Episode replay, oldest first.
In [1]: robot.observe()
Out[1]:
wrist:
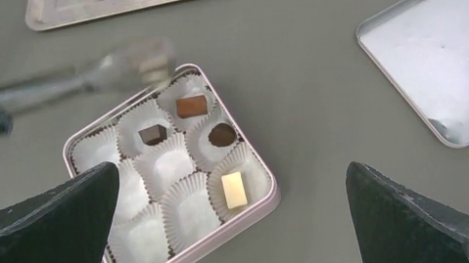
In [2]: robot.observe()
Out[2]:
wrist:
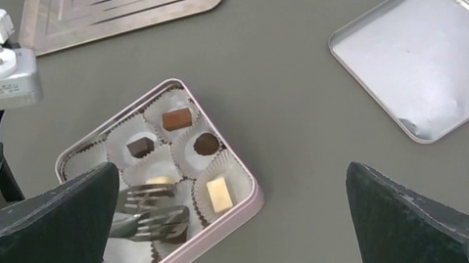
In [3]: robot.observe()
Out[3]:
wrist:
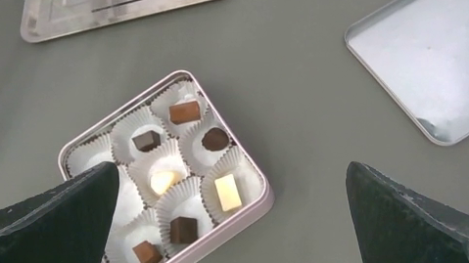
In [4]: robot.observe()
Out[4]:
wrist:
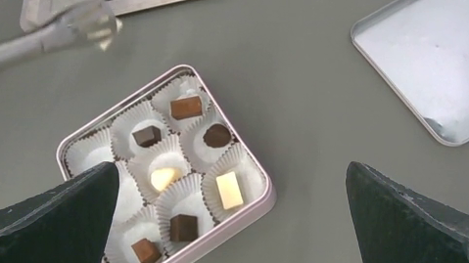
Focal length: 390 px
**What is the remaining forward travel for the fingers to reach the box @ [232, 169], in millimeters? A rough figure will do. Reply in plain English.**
Only counting the approach direction, the box @ [232, 169] is forward of the fingertip plane by 143 millimetres.

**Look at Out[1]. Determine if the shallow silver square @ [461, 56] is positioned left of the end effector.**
No.

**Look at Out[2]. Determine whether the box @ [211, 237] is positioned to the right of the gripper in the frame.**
No.

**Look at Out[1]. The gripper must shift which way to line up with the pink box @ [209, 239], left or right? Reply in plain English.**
The pink box @ [209, 239] lies to the gripper's left.

